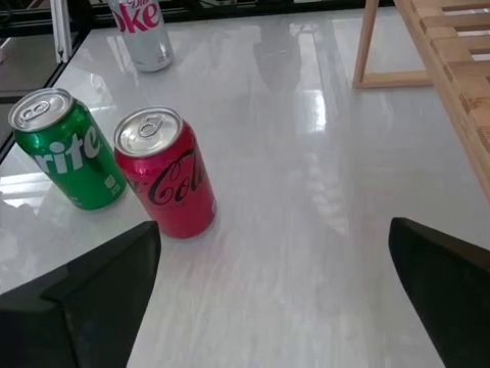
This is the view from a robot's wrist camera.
> If the arm must stay on the far side of the green can located at column 58, row 136 from the red Coca-Cola can located at column 158, row 157, which side of the green can located at column 58, row 136 should it be on, right or left?
left
> Reading the objects left to right like words in a sentence, does the red Coca-Cola can located at column 158, row 157 come after or before the green can located at column 58, row 136?
after
